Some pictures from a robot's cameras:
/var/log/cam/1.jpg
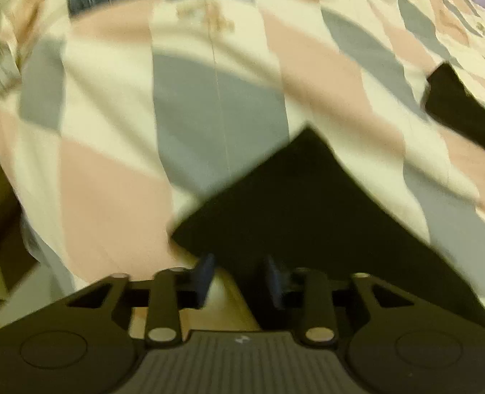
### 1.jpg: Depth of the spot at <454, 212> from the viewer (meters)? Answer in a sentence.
It's roughly 0.237 m from the lens.

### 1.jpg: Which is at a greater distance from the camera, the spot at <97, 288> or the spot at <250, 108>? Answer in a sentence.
The more distant is the spot at <250, 108>.

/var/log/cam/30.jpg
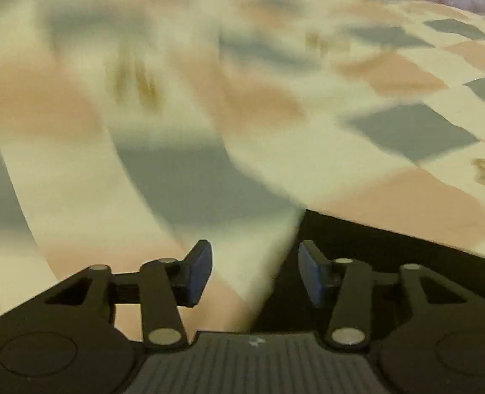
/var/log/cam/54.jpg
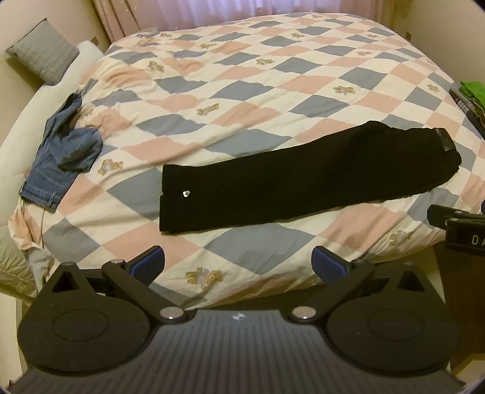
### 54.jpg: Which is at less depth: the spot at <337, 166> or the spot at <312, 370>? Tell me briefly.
The spot at <312, 370>, I think.

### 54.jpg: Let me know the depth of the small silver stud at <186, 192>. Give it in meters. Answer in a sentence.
The camera is 0.508 m from the small silver stud at <186, 192>.

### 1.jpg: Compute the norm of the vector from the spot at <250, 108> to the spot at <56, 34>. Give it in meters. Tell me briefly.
Around 0.260 m.

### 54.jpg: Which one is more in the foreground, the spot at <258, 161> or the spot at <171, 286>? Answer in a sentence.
The spot at <171, 286> is closest.

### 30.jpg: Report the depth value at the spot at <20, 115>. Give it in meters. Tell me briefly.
Depth: 0.238 m.

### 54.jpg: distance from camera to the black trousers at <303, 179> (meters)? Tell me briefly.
Somewhere near 0.500 m.

